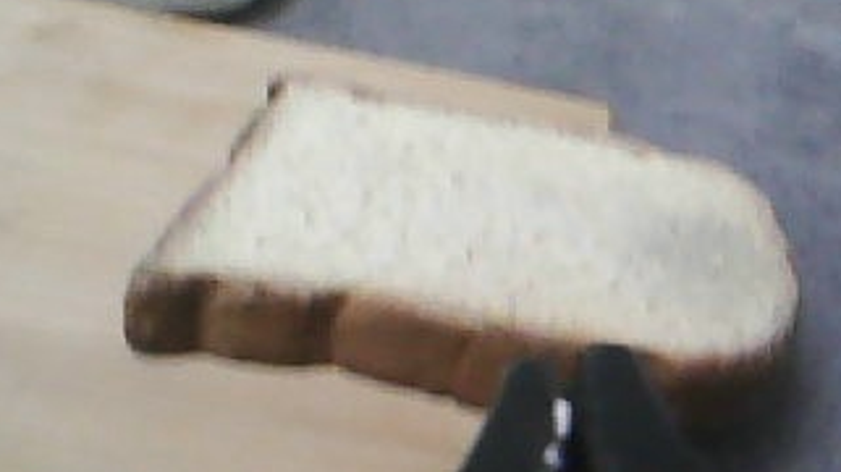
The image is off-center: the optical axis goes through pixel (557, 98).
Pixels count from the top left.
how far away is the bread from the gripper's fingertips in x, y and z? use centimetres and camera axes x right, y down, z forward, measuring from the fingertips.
[-4.0, -0.1, 16.3]
